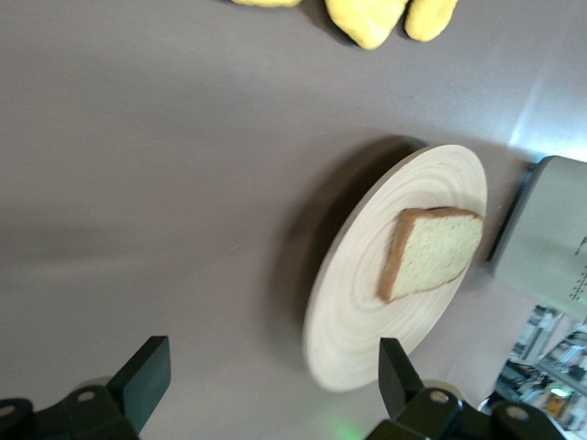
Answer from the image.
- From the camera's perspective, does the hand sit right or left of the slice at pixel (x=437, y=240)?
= left
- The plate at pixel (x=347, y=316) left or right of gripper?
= right
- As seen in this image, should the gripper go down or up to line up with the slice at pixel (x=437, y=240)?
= up
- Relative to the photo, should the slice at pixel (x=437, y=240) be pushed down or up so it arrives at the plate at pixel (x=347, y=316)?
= down
